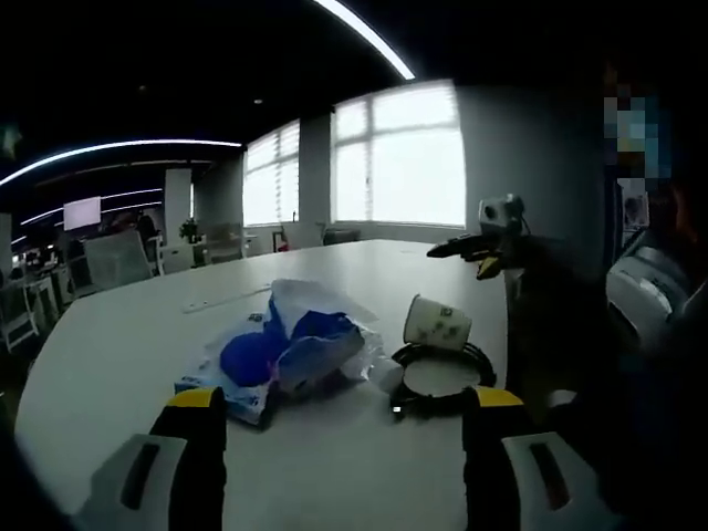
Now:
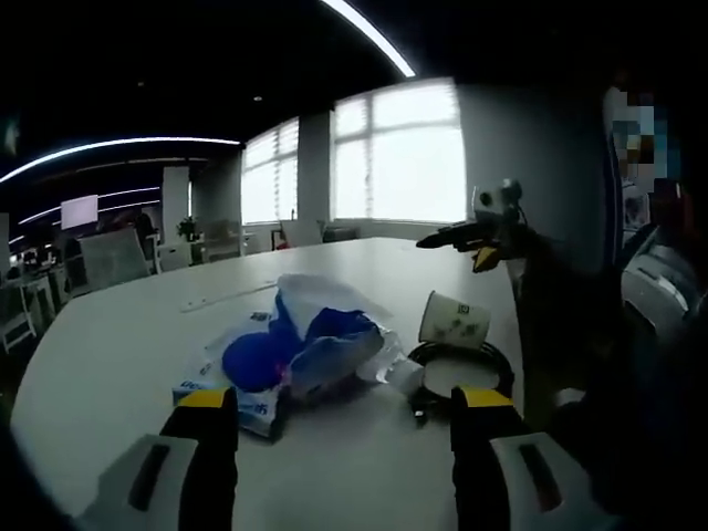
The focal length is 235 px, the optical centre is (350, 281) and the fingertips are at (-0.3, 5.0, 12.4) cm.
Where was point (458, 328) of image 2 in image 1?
[441, 330]
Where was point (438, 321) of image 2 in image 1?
[421, 323]
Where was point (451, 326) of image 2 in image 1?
[434, 328]
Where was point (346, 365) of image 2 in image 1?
[329, 363]
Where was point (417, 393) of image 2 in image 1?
[397, 390]
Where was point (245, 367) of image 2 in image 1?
[240, 364]
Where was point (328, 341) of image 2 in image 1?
[311, 341]
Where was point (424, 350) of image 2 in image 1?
[410, 350]
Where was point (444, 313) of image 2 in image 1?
[427, 316]
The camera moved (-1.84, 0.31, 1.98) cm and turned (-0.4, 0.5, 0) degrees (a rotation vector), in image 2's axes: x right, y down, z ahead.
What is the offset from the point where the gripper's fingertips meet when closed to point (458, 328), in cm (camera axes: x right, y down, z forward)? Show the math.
In image 1: (441, 330)
Lens distortion: too large to triangulate
Depth by eye ≈ 25.4 cm
Right of the camera ≈ 12.8 cm
Down from the camera ≈ 5.5 cm
From the fingertips = (right, down, depth) - fingertips = (12.8, 5.5, 25.4) - (-0.3, 5.0, 12.4) = (13.1, 0.5, 13.0) cm
Between the fingers? no
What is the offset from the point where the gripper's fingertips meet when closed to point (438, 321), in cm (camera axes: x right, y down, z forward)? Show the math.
In image 1: (421, 323)
Lens distortion: too large to triangulate
Depth by eye ≈ 26.5 cm
Right of the camera ≈ 10.6 cm
Down from the camera ≈ 4.8 cm
From the fingertips = (right, down, depth) - fingertips = (10.6, 4.8, 26.5) - (-0.3, 5.0, 12.4) = (10.9, -0.2, 14.1) cm
Between the fingers? no
